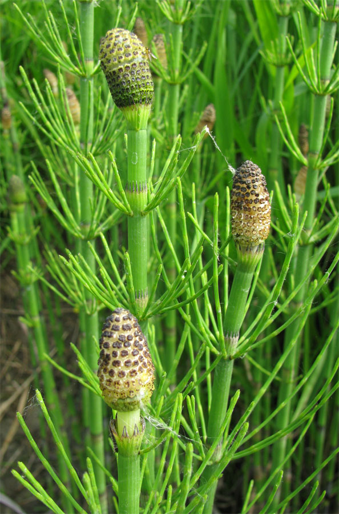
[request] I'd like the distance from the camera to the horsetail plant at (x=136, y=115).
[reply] 0.18m
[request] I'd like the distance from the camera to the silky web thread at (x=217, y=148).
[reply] 0.19m
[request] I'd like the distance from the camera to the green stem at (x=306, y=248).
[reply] 0.27m
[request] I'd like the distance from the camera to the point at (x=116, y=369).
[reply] 0.16m
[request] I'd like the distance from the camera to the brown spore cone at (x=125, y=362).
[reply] 0.16m
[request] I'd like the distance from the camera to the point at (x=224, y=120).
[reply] 0.32m
